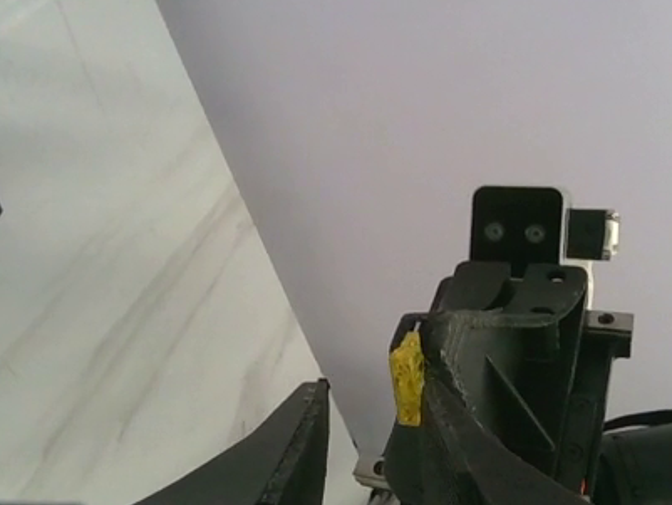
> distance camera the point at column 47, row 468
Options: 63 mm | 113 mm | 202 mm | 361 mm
361 mm
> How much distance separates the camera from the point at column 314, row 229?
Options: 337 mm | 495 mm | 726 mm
726 mm
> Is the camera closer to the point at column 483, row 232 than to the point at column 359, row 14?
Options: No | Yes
Yes
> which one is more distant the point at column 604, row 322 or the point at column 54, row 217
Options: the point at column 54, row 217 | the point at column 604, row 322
the point at column 54, row 217
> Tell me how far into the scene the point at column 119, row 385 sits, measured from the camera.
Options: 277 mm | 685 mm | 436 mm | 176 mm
436 mm
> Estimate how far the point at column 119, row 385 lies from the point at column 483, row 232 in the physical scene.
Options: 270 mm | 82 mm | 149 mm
270 mm
